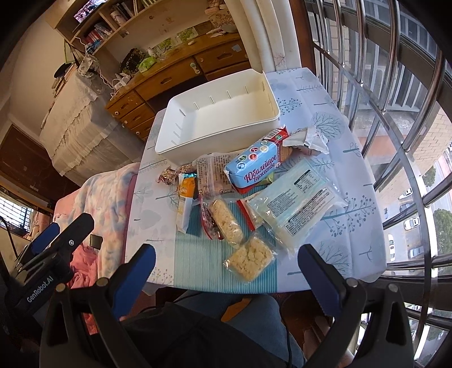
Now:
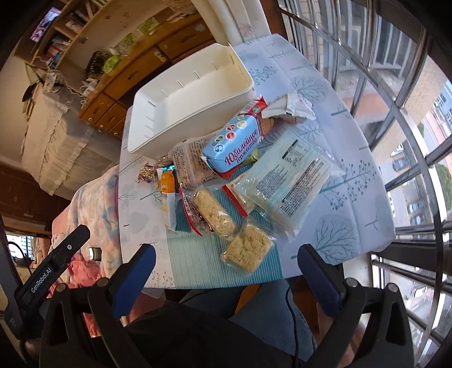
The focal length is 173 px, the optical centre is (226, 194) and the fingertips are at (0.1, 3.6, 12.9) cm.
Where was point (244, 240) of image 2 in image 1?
[249, 250]
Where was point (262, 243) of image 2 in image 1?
[264, 256]
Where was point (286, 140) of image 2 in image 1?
[300, 169]
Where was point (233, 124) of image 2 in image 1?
[256, 147]
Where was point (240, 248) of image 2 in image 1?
[244, 257]
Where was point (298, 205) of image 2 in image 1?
[301, 227]
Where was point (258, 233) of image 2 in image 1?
[262, 246]
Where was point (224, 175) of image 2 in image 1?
[240, 191]
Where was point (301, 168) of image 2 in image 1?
[309, 195]
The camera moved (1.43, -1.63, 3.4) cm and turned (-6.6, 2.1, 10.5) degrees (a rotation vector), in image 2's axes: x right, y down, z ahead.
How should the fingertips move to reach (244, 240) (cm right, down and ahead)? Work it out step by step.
Same point in image 1: (249, 250)
Lens distortion: too large to triangulate
Depth ~ 27.4 cm
Right of the camera ~ 3.0 cm
Down from the camera ~ 7.4 cm
Offset = (right, down, depth) - fingertips = (3.0, 7.4, 27.4) - (0.1, 3.6, 12.9) = (2.9, 3.8, 14.5) cm
Would the fingertips close on that exact spot? no
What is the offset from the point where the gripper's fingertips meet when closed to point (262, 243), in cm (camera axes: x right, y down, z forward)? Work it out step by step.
Same point in image 1: (264, 256)
Lens distortion: too large to triangulate
Depth ~ 26.5 cm
Right of the camera ~ 5.8 cm
Down from the camera ~ 7.7 cm
Offset = (right, down, depth) - fingertips = (5.8, 7.7, 26.5) - (0.1, 3.6, 12.9) = (5.7, 4.1, 13.6) cm
Would the fingertips close on that exact spot? no
